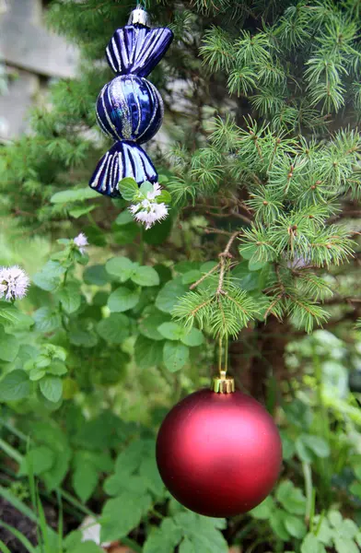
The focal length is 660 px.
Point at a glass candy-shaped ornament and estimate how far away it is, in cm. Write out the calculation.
Location: (130, 103)
Edge pixels: (117, 195), (143, 9)
Size in pixels = √((143 − 117)² + (195 − 9)²) = 188 px
True size ≈ 10.9 cm
Distance from the camera = focal length × true size ÷ size in pixels = 660 × 10.9 ÷ 188 = 38.3 cm
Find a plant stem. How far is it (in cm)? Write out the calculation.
Location: (308, 491)
Edge pixels: (307, 463), (309, 525)
Size in pixels = √((309 − 307)² + (525 − 463)²) = 62 px
True size ≈ 4.8 cm
Distance from the camera = focal length × true size ÷ size in pixels = 660 × 4.8 ÷ 62 = 51.1 cm
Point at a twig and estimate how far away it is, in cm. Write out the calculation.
Location: (223, 262)
Edge pixels: (217, 294), (233, 232)
Size in pixels = √((233 − 217)² + (294 − 232)²) = 64 px
True size ≈ 3.5 cm
Distance from the camera = focal length × true size ÷ size in pixels = 660 × 3.5 ÷ 64 = 36.1 cm
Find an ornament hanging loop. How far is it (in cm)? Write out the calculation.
Location: (222, 378)
Edge pixels: (220, 337), (223, 393)
Size in pixels = √((223 − 220)² + (393 − 337)²) = 56 px
True size ≈ 3.2 cm
Distance from the camera = focal length × true size ÷ size in pixels = 660 × 3.2 ÷ 56 = 37.7 cm
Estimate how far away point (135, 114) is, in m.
0.38
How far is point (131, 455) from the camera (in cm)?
47.3
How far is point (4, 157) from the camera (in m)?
0.49
